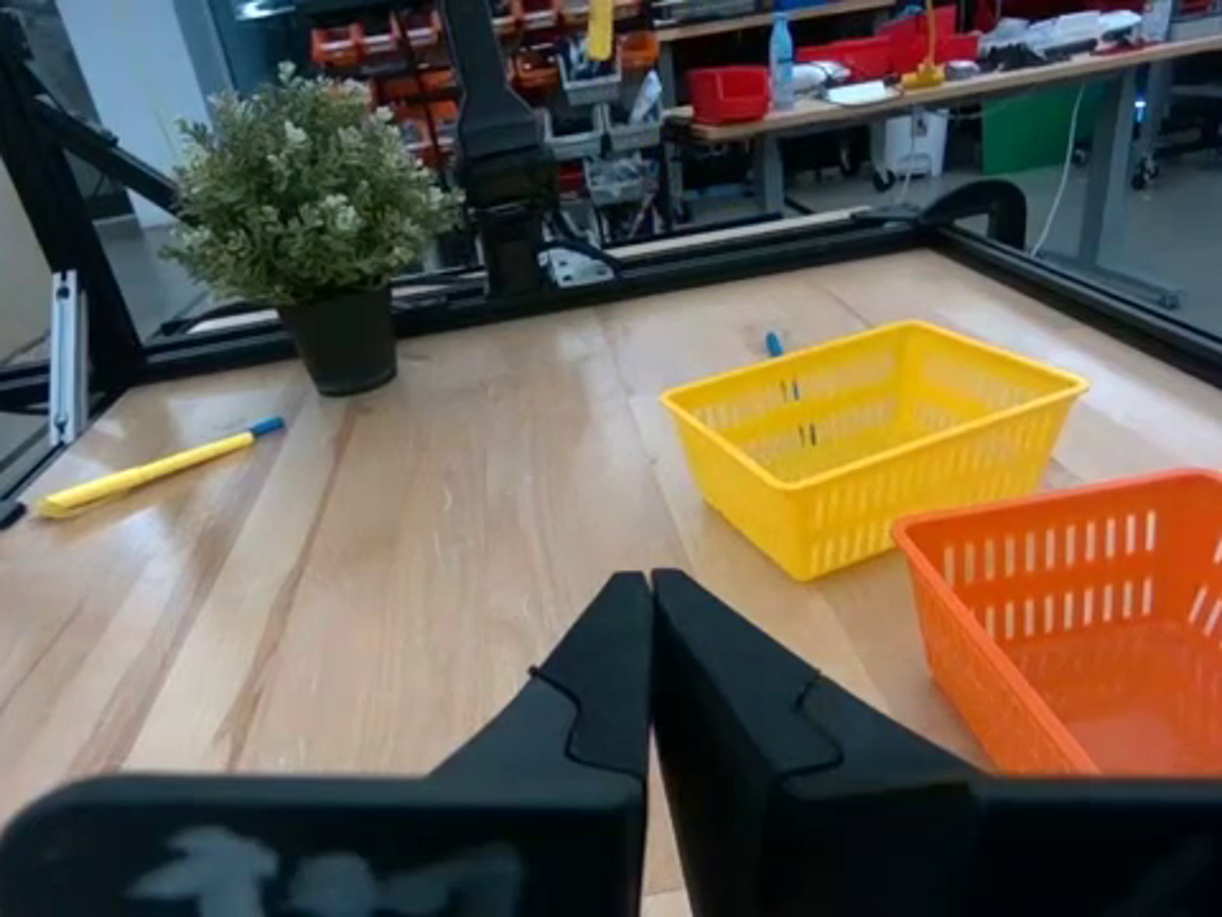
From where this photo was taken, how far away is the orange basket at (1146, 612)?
28.6 centimetres

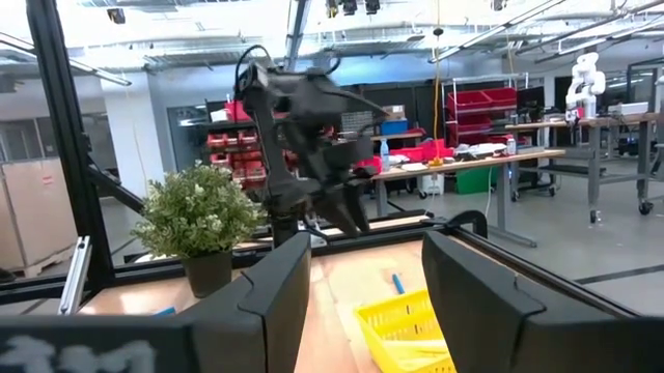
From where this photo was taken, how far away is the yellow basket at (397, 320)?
38.3 centimetres

